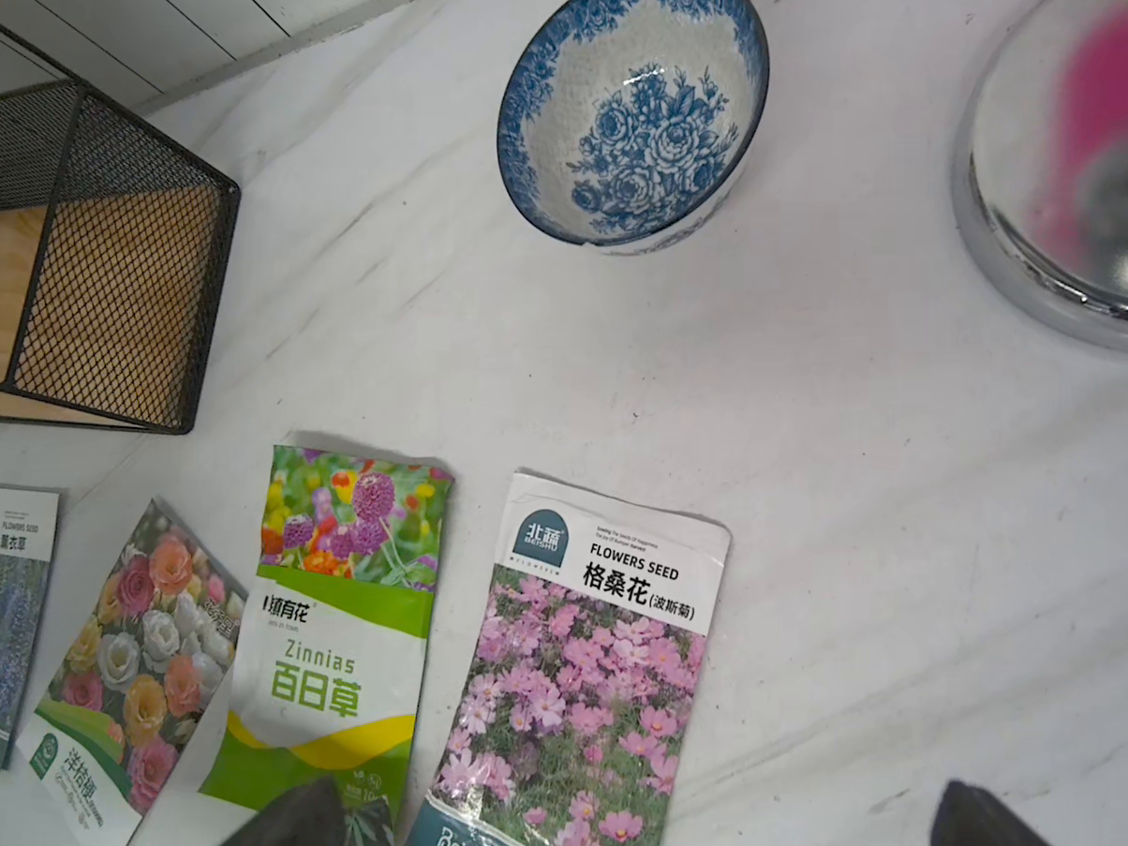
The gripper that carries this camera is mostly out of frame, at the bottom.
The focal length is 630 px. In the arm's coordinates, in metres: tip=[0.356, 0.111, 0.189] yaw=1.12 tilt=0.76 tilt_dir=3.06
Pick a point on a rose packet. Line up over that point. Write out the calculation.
Rose packet: at (141, 660)
Where the gripper would land: (787, 699)
Error right in the picture ≈ -0.389 m
Error up in the picture ≈ 0.006 m
Picture right, in the arm's axes = (cos(yaw), sin(yaw)) = (cos(1.12), sin(1.12)) = (0.436, 0.900)
Picture up, in the arm's axes = (-sin(yaw), cos(yaw)) = (-0.900, 0.436)
Move = error right · picture right + error up · picture up = -0.389 · (0.436, 0.900) + 0.006 · (-0.900, 0.436) = (-0.175, -0.347) m
Goal = tip + move = (0.356, 0.111) + (-0.175, -0.347) = (0.181, -0.236) m
Length of the move = √((-0.175)² + (-0.347)²) = 0.389 m
Lined up already (within 0.02 m)? 0.389 ≥ 0.02, so no
